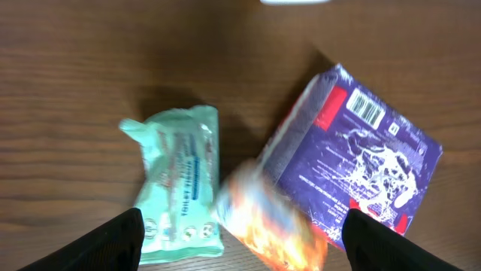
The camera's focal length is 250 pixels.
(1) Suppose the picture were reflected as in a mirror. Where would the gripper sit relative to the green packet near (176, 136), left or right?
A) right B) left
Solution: B
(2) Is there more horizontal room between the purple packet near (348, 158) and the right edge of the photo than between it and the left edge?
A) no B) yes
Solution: A
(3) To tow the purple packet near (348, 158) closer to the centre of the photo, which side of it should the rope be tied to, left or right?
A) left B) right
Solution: A
